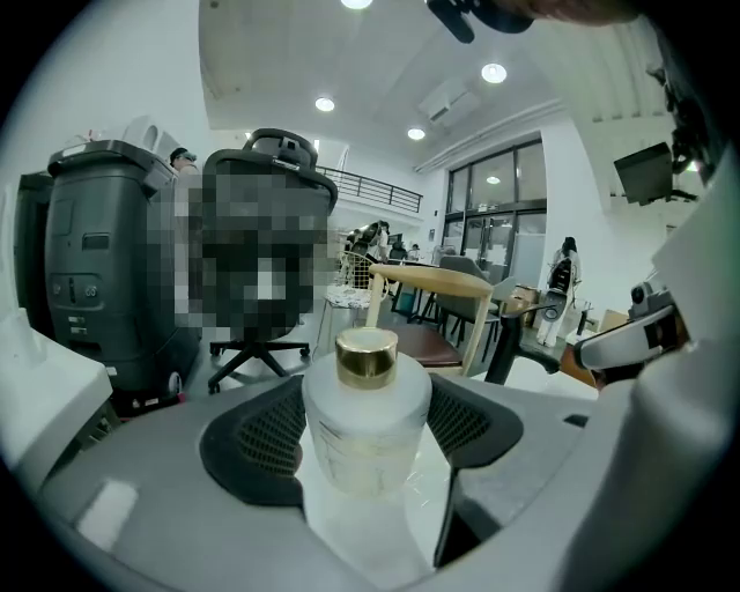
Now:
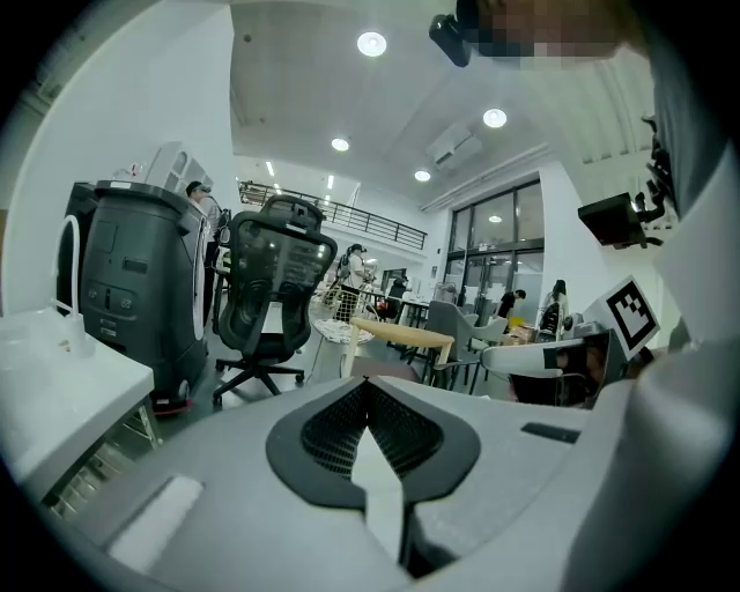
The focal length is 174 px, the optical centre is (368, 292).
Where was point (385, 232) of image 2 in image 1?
[379, 196]
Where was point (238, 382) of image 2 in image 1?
[236, 365]
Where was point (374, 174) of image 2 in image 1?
[363, 134]
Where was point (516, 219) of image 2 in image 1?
[516, 179]
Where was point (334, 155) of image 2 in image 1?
[319, 117]
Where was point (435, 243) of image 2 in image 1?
[431, 205]
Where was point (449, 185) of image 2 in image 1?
[444, 144]
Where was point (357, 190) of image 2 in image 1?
[346, 152]
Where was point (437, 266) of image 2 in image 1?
[435, 229]
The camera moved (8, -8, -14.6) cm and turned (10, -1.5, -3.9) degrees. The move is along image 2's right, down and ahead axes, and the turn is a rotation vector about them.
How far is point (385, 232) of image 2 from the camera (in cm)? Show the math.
Same point in image 1: (379, 196)
Lens distortion: too large to triangulate
Depth by eye ≈ 633.1 cm
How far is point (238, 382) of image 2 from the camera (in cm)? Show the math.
Same point in image 1: (236, 365)
Lens distortion: too large to triangulate
Depth by eye ≈ 82.0 cm
